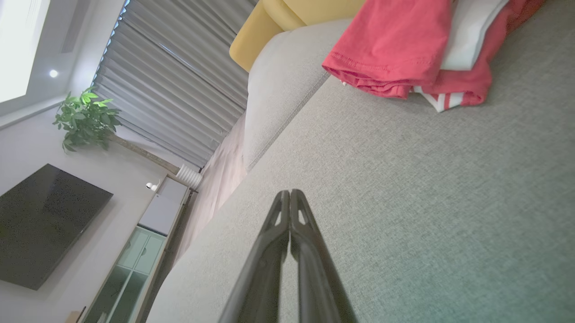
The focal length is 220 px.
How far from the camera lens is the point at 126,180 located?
289.7 centimetres

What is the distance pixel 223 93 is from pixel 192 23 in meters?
1.00

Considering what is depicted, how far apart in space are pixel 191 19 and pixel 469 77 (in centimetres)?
386.9

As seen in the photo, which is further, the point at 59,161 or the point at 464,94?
the point at 59,161

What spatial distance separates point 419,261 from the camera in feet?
0.44

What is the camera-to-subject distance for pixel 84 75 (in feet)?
10.42

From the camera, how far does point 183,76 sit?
3.38 m

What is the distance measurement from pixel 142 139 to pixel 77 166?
1.36 metres

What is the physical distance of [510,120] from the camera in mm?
129

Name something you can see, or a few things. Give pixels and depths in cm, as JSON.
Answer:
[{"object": "pleated curtain", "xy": [180, 85], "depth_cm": 344.9}]

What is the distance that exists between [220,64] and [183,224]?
2.44 m

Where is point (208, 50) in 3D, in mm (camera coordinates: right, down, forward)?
(-1175, -1920, 3236)

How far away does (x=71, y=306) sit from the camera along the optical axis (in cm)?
170.1

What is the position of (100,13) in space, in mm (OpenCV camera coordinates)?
(-2517, -2228, 2797)

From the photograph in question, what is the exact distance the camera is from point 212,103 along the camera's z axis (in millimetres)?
3670

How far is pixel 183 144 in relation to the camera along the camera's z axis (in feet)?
13.10

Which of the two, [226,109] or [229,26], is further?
[226,109]

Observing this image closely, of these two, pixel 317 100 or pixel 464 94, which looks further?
pixel 317 100
